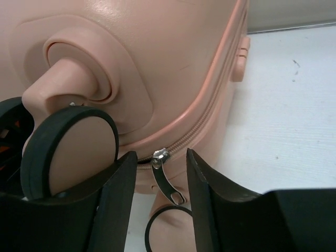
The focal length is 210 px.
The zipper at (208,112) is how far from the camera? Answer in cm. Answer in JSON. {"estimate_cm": 18.2}
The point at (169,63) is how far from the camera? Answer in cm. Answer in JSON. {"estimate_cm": 13.3}
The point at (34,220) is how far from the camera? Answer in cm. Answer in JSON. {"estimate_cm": 4.0}
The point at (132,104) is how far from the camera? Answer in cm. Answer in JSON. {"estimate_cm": 13.5}
